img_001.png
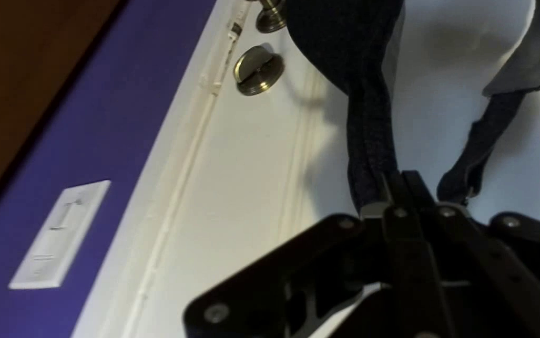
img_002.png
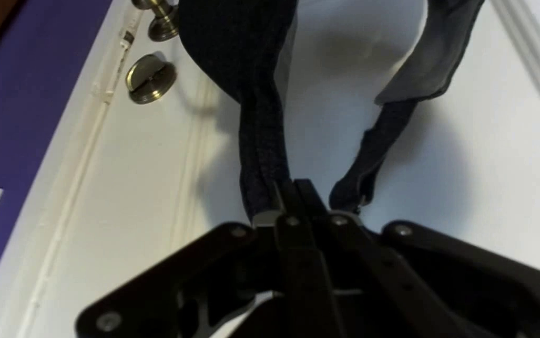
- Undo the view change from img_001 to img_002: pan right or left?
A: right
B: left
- B
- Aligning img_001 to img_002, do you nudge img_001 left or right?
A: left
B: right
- A
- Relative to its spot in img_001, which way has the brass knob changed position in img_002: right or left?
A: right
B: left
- B
